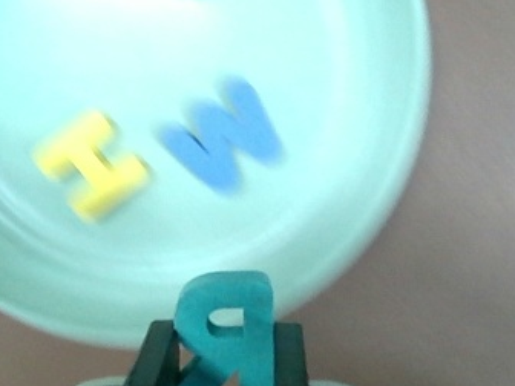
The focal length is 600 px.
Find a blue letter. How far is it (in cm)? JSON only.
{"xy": [242, 350], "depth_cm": 14.5}
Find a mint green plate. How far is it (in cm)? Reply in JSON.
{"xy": [0, 9], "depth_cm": 21.7}
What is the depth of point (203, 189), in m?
0.228
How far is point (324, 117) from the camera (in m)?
0.225
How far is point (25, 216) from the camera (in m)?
0.225
